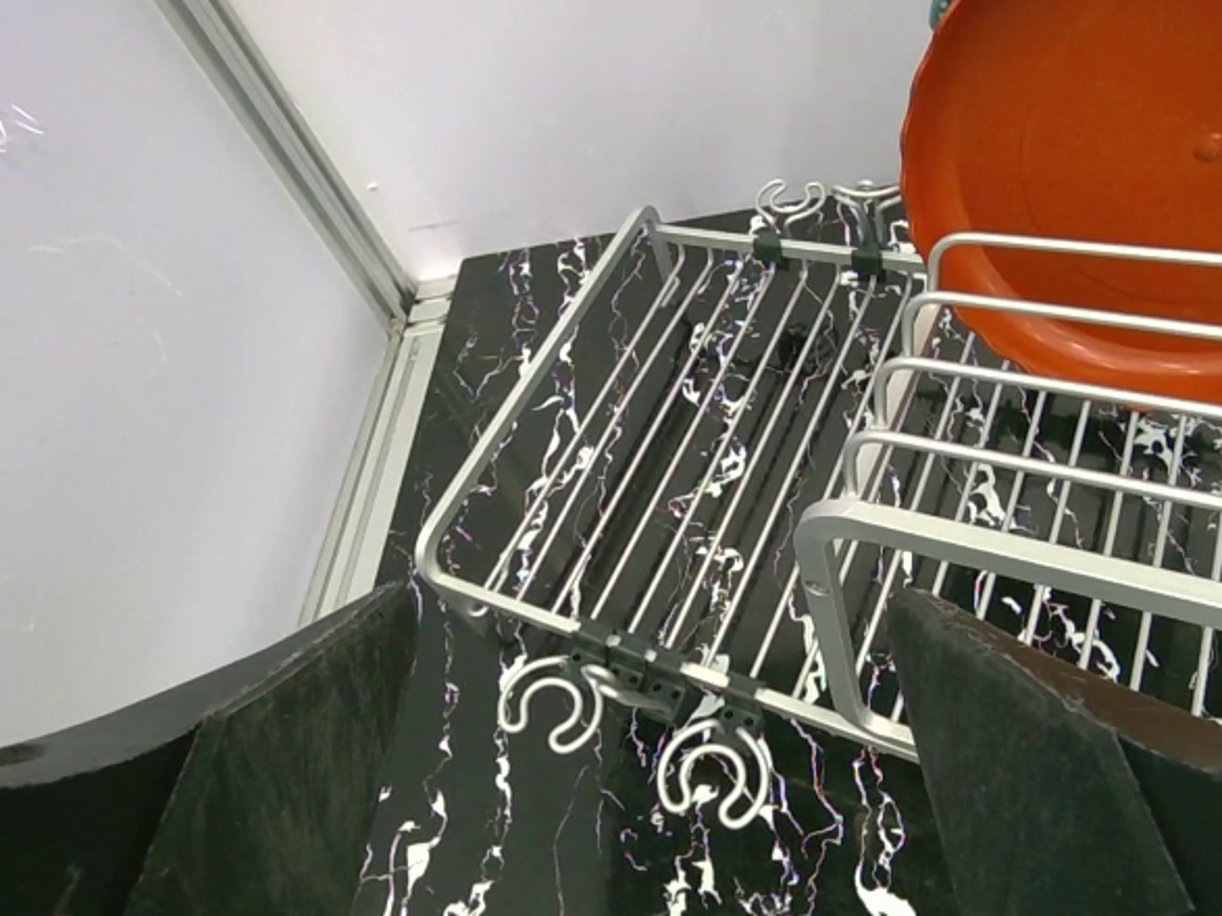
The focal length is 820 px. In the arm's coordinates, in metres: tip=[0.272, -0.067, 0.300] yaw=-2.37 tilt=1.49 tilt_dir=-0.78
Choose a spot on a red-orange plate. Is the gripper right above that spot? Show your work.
Red-orange plate: pixel (1150, 123)
Spot straight below the gripper: (805, 898)
Offset right in the picture ~ 0.143 m
Offset up in the picture ~ 0.165 m
Picture right, in the arm's axes = (cos(yaw), sin(yaw)) = (cos(-2.37), sin(-2.37)) = (-0.717, -0.697)
Picture up, in the arm's axes = (-sin(yaw), cos(yaw)) = (0.697, -0.717)
Move = offset right * picture right + offset up * picture up = 0.143 * (-0.717, -0.697) + 0.165 * (0.697, -0.717) = (0.012, -0.218) m
Goal = tip + move = (0.272, -0.067) + (0.012, -0.218) = (0.284, -0.285) m
Distance to move = sqrt(0.012**2 + (-0.218)**2) = 0.218 m
Lined up (within 0.02 m)? 0.218 >= 0.02, so no
